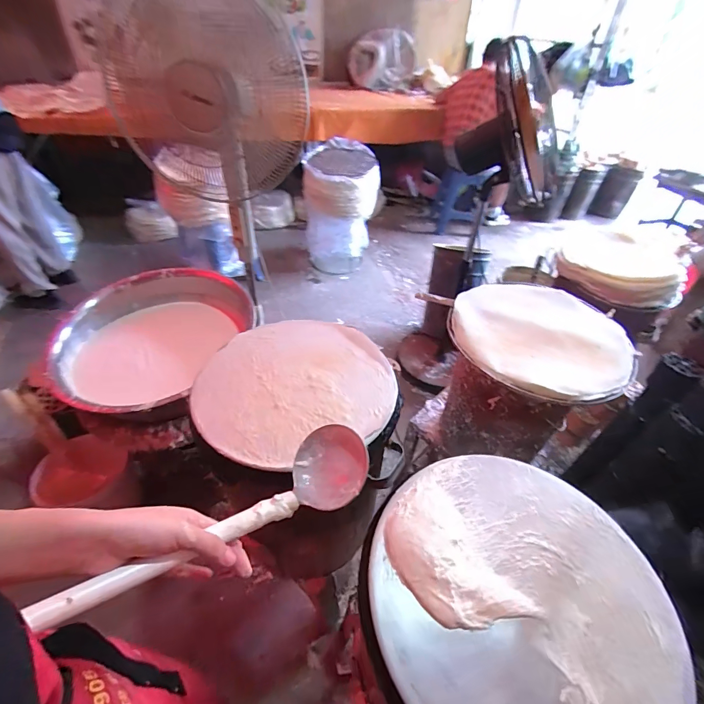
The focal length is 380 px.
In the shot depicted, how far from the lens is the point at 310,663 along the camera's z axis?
40.93 inches

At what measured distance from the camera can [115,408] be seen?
0.840 meters

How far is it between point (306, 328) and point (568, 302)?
67.0 centimetres

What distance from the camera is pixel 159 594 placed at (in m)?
1.131

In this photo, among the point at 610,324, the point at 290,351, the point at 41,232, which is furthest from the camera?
the point at 41,232

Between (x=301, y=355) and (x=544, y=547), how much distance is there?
1.696 ft

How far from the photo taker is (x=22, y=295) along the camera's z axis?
206.8cm

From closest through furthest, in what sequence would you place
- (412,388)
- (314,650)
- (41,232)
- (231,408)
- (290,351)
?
(231,408), (290,351), (314,650), (412,388), (41,232)

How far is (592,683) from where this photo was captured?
1.359 ft

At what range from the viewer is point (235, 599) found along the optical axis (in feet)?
3.811

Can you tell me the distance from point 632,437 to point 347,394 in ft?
3.142

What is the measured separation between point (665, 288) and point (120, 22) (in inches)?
110.10

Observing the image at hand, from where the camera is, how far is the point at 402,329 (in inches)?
87.11

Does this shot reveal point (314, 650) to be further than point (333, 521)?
Yes

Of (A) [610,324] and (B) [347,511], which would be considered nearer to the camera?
(B) [347,511]

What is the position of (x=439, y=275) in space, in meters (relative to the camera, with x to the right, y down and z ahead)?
(0.468, -0.410, 2.029)

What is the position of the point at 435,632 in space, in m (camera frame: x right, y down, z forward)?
(0.099, 0.332, 0.447)

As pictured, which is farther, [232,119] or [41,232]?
[41,232]

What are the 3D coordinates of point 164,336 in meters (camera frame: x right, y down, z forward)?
(-0.581, -0.047, 1.168)

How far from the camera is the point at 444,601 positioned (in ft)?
1.488

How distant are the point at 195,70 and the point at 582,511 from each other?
1.157 m

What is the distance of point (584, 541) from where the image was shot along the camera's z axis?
0.530 m

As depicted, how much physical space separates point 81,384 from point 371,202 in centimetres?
180.7
